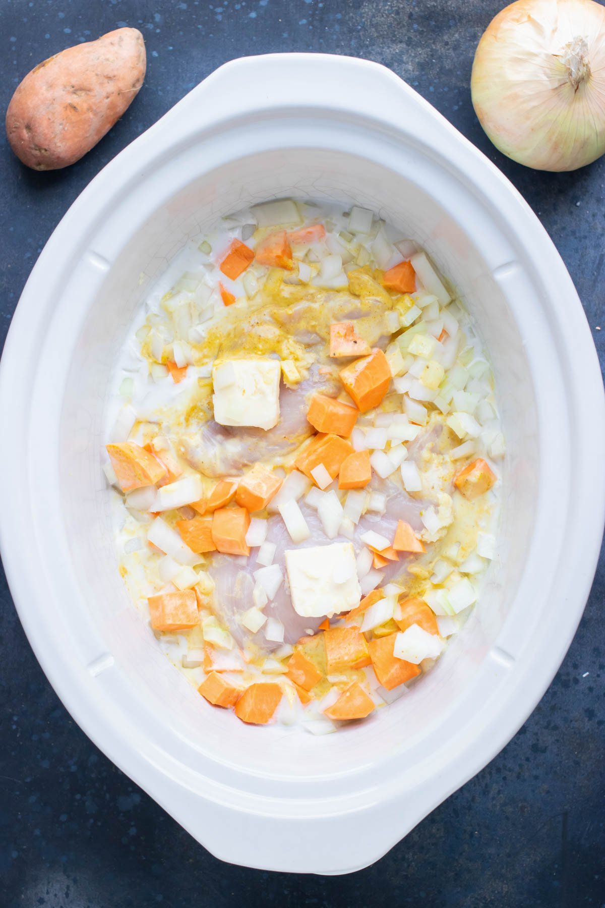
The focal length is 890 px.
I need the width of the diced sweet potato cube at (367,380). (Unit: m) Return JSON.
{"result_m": 0.024}

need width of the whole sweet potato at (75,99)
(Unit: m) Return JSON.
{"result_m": 0.045}

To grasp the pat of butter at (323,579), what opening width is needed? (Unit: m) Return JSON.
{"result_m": 0.033}

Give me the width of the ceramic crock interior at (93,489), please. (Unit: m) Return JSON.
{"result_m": 0.220}

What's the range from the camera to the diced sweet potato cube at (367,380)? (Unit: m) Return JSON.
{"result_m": 0.421}

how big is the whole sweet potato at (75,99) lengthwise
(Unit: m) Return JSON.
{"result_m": 0.081}

